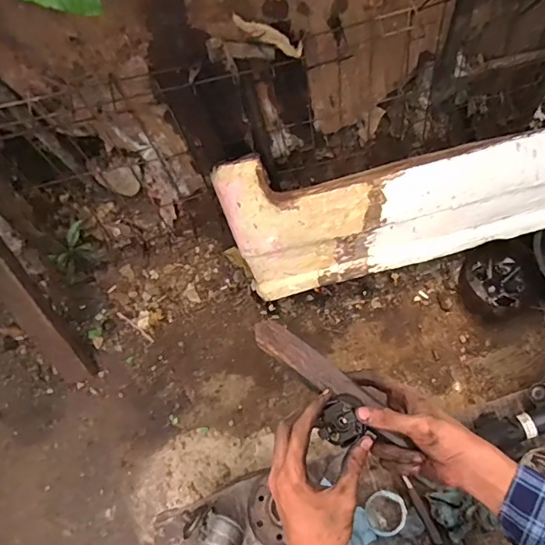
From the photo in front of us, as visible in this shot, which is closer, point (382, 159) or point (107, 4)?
point (107, 4)

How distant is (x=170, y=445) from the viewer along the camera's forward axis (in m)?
1.39

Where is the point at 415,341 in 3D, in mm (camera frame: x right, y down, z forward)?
(463, 224, 1443)

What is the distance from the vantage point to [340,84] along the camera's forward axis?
4.214 feet

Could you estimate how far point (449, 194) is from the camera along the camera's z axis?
1.30 meters

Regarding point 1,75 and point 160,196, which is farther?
point 160,196

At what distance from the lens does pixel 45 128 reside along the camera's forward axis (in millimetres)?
1253

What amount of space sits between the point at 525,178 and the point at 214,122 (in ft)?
2.93

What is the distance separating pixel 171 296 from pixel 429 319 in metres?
0.85

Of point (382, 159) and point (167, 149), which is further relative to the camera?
point (382, 159)

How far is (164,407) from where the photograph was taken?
1.45m

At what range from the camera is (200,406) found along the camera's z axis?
4.713 ft

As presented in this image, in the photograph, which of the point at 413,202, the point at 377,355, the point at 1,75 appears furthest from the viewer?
the point at 377,355

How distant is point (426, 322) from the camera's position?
1455 mm

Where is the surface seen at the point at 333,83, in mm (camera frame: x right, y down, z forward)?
(171, -494, 1273)

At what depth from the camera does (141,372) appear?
150.9cm

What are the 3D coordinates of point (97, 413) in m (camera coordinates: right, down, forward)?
(-0.519, 0.435, 1.468)

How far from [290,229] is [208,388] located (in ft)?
1.84

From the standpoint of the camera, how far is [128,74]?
1.14 metres

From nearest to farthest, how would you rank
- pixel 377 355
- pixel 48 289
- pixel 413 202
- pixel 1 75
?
pixel 1 75
pixel 413 202
pixel 377 355
pixel 48 289

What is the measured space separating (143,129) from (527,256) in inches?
46.55

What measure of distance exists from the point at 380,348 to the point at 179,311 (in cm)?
66.5

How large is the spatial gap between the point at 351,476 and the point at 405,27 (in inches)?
43.66
